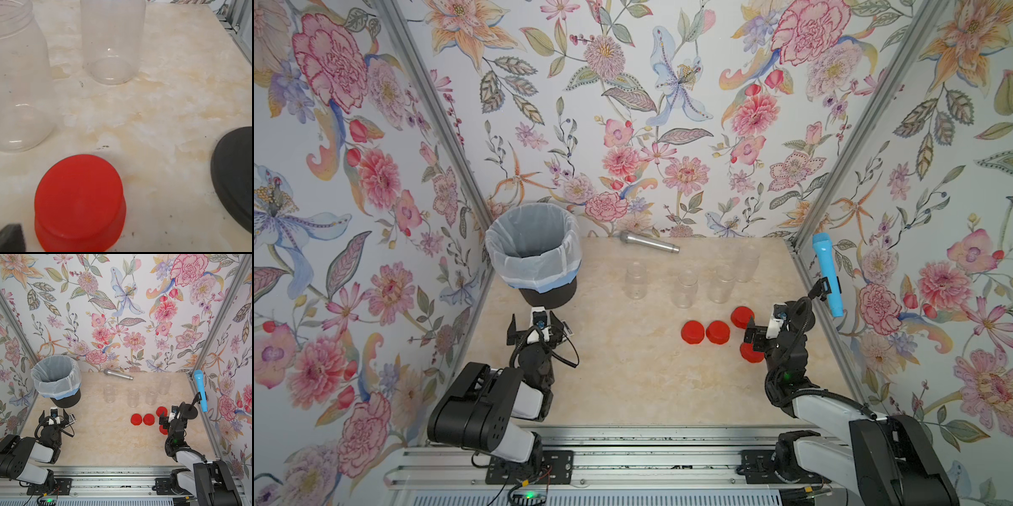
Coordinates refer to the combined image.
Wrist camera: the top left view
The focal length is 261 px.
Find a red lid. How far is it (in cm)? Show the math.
Pixel: (79, 202)
Endpoints: (34, 209), (125, 209)
Size in the image = 125 − 34 = 91 px
Actual size ≈ 6.5 cm
Depth = focal length × actual size ÷ size in the image = 261 × 6.5 ÷ 91 = 18.6 cm
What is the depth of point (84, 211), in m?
0.190
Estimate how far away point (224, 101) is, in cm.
33.7
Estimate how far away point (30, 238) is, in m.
0.198
